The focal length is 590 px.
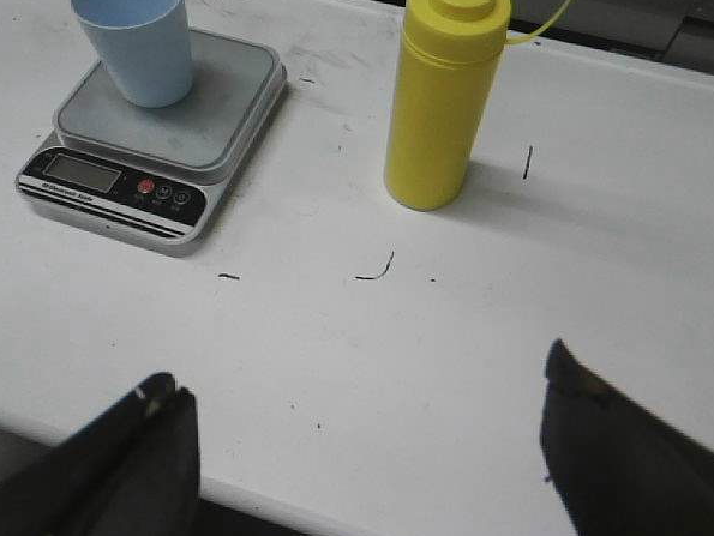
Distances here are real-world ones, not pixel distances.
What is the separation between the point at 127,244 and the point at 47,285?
2.35 inches

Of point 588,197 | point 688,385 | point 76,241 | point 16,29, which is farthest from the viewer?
point 16,29

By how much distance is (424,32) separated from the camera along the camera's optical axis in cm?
33.0

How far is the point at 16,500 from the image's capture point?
2.85 inches

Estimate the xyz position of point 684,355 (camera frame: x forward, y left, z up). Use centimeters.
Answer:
(40.9, -22.3, -5.9)

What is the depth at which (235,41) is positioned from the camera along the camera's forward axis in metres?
0.500

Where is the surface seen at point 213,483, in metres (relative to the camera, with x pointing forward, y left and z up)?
(0.354, 0.085, -0.127)

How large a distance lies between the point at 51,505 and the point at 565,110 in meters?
0.535

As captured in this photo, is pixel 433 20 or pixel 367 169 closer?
pixel 433 20

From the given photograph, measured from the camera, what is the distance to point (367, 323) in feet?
1.352

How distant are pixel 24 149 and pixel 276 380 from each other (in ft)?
0.949

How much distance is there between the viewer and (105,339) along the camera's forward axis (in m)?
0.396

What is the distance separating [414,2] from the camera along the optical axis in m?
0.332

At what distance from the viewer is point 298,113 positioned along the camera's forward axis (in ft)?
1.679

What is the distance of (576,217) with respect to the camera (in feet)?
1.532

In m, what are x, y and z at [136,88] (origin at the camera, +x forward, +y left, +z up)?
(0.431, 0.162, 0.132)

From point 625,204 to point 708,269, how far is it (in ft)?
0.249

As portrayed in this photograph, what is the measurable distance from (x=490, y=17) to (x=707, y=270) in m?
0.262

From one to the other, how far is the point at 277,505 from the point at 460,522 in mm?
106

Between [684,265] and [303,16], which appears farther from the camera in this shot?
[303,16]

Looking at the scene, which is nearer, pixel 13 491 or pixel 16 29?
pixel 13 491

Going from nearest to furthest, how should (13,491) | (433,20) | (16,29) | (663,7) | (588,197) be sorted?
(13,491) < (433,20) < (588,197) < (663,7) < (16,29)

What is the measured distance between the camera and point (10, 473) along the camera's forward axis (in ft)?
1.171
